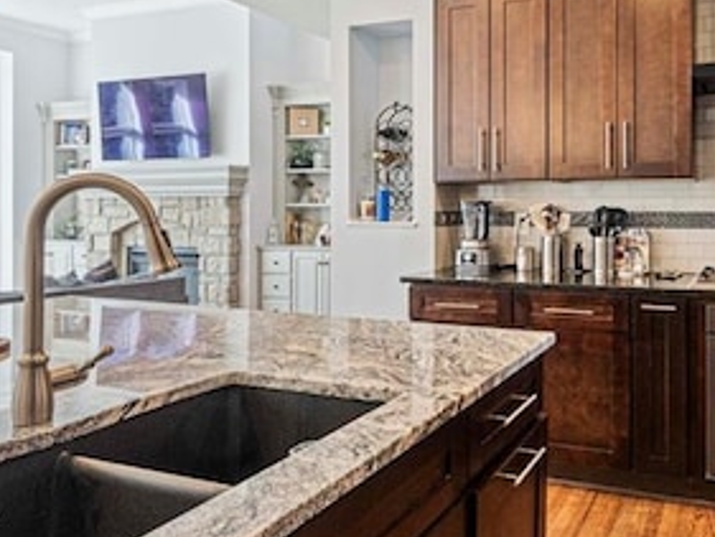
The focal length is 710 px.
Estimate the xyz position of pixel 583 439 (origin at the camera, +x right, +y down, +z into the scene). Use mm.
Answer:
(1017, 755, 3105)

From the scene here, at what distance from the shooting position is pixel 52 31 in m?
8.49

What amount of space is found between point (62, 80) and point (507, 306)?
7.14 meters

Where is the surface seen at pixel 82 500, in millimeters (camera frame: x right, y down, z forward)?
(-426, 367, 1313)

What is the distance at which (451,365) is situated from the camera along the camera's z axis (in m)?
1.52

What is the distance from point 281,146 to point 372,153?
133 inches

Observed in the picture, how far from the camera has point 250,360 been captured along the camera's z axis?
166 cm

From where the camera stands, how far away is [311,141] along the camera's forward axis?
740 centimetres

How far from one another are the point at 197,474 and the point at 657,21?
2.71 meters

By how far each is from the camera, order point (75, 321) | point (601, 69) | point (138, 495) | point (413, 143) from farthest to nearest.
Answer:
point (413, 143) > point (601, 69) > point (75, 321) > point (138, 495)

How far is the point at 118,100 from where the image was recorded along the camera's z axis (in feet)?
25.2

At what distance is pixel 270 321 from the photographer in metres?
2.14

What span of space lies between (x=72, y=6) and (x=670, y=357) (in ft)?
23.1

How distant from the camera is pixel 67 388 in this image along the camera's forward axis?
4.97 ft

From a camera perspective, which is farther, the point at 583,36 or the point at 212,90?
the point at 212,90

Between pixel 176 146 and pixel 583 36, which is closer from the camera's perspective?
pixel 583 36

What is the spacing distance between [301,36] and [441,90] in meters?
4.27

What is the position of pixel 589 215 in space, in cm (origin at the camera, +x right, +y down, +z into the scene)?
(125, -29, 363)

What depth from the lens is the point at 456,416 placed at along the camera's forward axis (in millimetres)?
1328

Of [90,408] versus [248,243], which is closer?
[90,408]

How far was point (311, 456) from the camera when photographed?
103 centimetres

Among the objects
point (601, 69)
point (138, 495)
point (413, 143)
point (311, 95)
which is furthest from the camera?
point (311, 95)

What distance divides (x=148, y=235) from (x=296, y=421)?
0.49 meters
